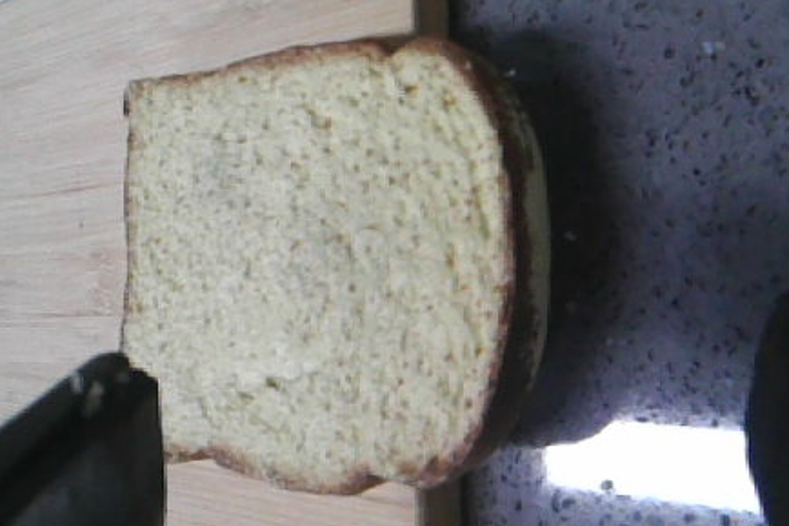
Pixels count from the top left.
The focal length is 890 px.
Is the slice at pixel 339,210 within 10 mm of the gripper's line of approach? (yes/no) no
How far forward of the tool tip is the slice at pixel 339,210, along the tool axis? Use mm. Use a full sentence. The remaining forward travel before the fingers are even with the slice at pixel 339,210 is 108 mm.
